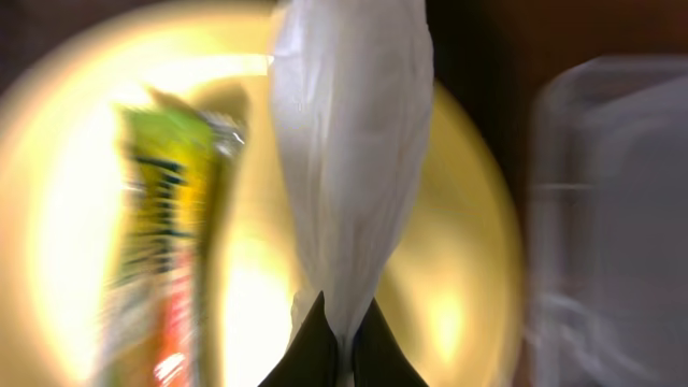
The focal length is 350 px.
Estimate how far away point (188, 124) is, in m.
0.132
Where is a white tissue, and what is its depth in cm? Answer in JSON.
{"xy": [352, 65], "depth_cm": 12.7}
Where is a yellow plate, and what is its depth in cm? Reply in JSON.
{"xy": [175, 46], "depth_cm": 12.7}
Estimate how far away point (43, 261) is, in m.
0.135
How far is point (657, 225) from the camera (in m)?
0.131
